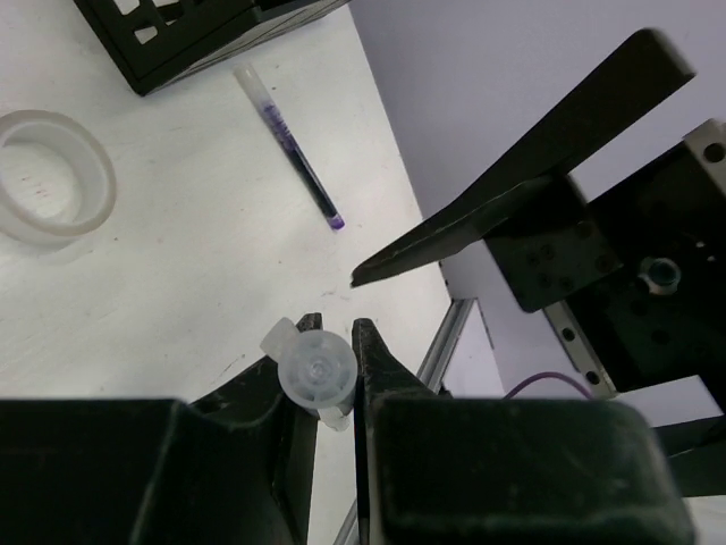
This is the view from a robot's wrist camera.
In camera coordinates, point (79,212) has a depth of 19.7 centimeters.
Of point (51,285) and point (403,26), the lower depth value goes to point (51,285).
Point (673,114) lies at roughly 46.1 centimeters from the camera.
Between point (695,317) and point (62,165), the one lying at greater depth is point (62,165).
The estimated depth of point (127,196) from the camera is 22.0 centimeters.
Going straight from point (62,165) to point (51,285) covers 5.4 centimeters.
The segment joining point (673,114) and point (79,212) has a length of 54.5 centimeters.
